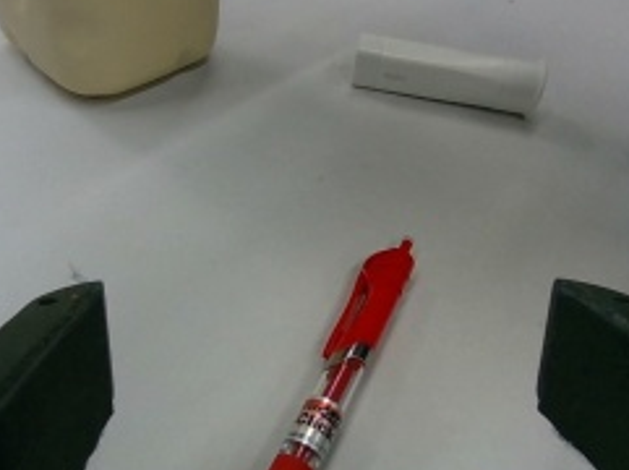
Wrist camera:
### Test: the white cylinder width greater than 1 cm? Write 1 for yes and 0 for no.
1

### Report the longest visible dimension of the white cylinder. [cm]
Approximately 8.8 cm.

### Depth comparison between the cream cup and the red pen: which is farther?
The cream cup.

